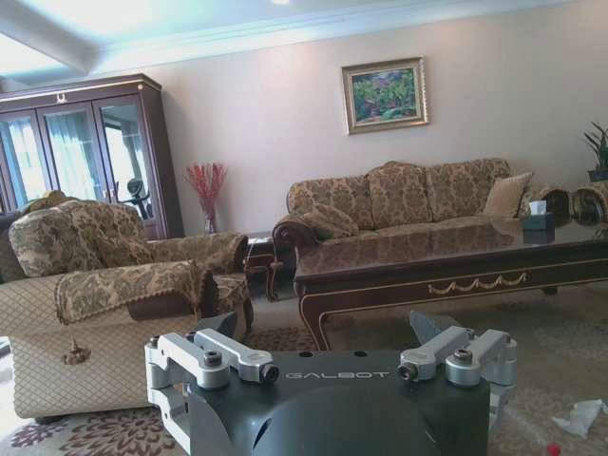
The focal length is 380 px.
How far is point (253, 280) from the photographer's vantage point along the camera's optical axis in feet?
12.431

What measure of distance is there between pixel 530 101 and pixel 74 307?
4117 millimetres

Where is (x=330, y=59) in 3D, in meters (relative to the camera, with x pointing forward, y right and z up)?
(3.665, 0.234, 1.702)

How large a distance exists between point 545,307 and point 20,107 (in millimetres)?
4520

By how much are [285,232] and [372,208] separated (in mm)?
993

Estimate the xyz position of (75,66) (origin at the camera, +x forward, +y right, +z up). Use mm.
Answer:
(3559, -2208, 1590)

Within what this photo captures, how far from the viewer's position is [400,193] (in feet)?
11.453

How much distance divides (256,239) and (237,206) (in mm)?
898

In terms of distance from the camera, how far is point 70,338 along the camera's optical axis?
5.144 feet

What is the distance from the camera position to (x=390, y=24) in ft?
11.826

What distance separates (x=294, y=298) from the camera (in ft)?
9.759

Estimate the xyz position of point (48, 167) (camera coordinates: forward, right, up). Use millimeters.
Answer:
(3469, -2399, 610)

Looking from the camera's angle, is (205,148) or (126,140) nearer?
(126,140)

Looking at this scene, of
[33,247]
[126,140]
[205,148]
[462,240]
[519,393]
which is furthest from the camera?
[205,148]

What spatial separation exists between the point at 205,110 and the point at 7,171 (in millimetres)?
1926

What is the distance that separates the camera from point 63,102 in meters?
3.373

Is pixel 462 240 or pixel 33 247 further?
pixel 462 240

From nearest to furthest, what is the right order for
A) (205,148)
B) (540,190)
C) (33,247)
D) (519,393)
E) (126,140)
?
(519,393) < (33,247) < (540,190) < (126,140) < (205,148)

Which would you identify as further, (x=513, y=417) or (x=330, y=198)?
(x=330, y=198)

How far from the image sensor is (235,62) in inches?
145.44

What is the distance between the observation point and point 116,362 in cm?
159.0

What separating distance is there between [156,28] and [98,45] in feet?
2.120

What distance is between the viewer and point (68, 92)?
3.341 meters
